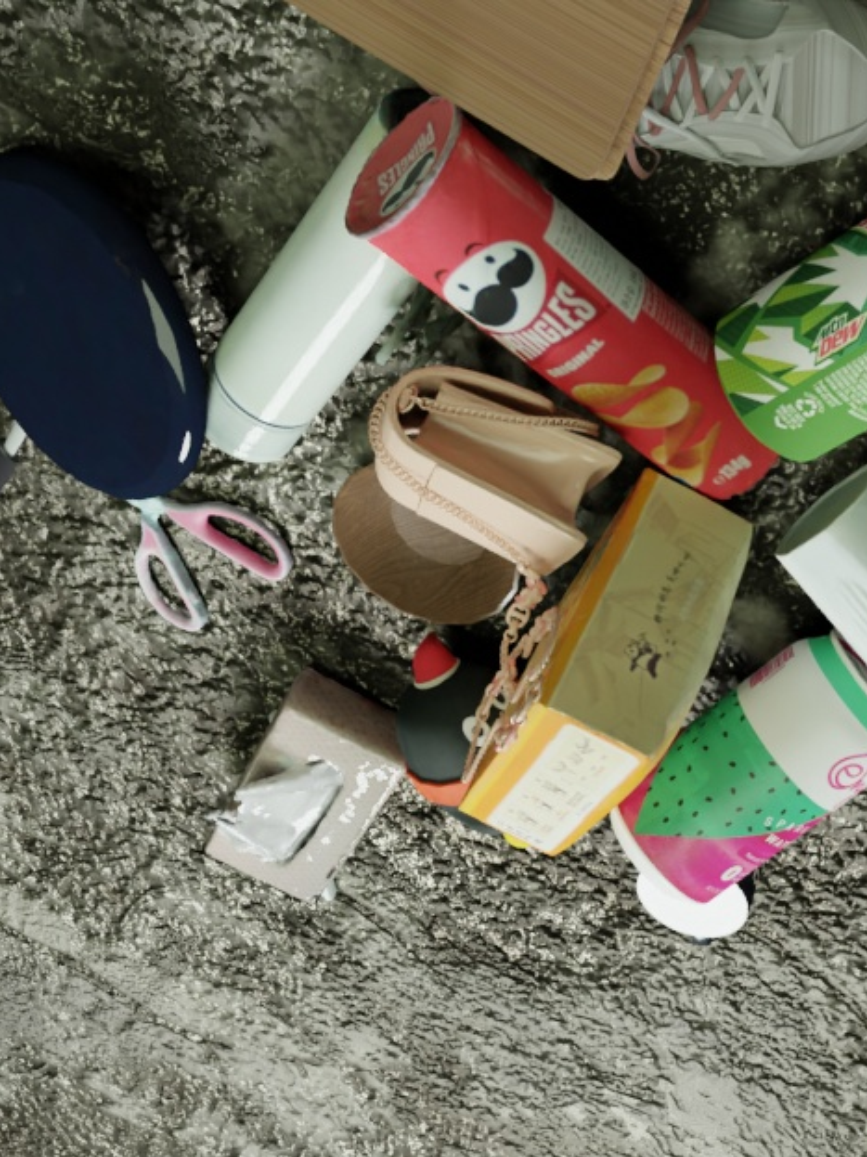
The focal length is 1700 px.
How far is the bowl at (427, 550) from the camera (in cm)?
99.1
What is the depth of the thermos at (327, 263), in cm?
87.8
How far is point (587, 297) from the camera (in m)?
0.765
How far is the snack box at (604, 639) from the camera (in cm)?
90.8
